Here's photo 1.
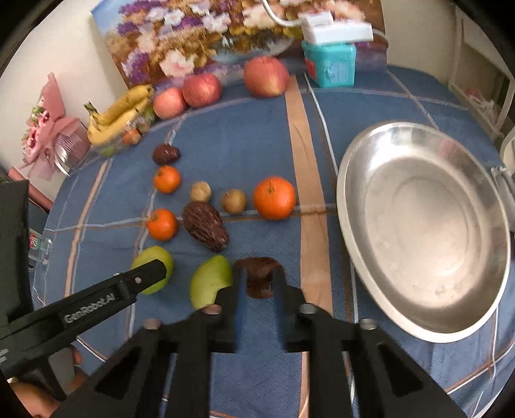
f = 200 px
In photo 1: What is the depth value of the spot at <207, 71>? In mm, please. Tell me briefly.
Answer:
312 millimeters from the camera.
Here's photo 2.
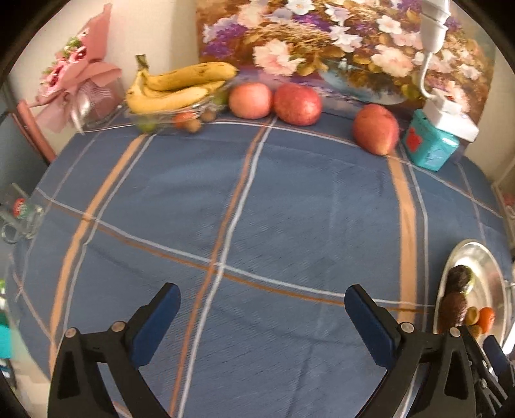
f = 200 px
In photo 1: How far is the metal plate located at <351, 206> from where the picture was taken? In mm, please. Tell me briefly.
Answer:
About 150 millimeters.
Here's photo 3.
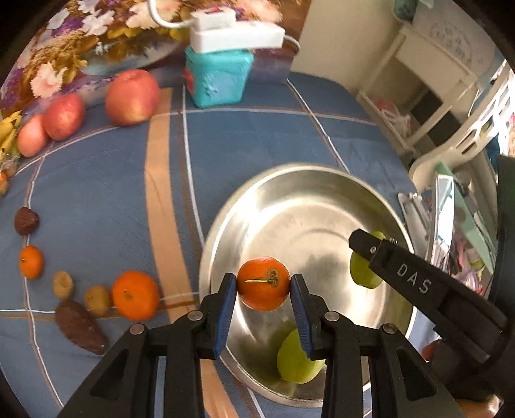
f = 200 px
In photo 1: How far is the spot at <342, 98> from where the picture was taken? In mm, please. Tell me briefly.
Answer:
About 238 millimeters.
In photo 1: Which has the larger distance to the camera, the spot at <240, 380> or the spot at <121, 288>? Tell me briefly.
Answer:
The spot at <240, 380>, I'd say.
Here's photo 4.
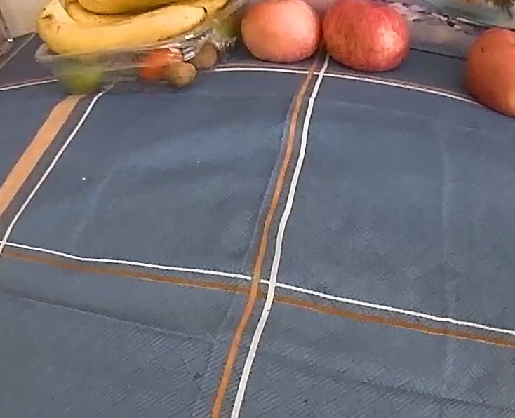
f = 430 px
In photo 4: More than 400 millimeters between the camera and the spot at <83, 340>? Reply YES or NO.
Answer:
NO
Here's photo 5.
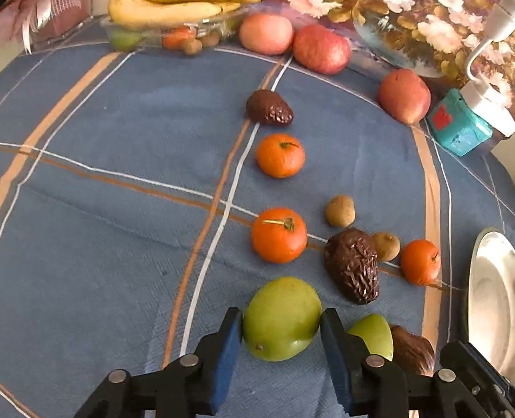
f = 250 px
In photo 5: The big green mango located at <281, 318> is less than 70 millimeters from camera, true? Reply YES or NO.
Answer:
NO
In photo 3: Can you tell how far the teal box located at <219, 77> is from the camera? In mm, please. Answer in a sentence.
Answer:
That's 189 millimeters.
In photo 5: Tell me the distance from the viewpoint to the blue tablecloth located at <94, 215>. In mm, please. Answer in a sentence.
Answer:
It's roughly 152 millimeters from the lens.
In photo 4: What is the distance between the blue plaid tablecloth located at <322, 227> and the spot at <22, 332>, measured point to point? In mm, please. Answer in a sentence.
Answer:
I get 194 millimeters.
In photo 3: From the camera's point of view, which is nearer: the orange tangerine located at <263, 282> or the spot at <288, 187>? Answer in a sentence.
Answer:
The orange tangerine located at <263, 282> is nearer the lens.
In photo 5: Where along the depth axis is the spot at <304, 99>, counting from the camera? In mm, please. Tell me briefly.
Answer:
About 246 millimeters.
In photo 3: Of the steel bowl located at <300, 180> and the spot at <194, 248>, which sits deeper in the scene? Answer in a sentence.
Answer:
I'd go with the steel bowl located at <300, 180>.
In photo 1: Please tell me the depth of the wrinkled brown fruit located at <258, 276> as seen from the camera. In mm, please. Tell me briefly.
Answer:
Somewhere near 129 millimeters.
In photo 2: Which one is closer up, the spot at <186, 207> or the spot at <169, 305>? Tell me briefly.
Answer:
The spot at <169, 305>, by the look of it.
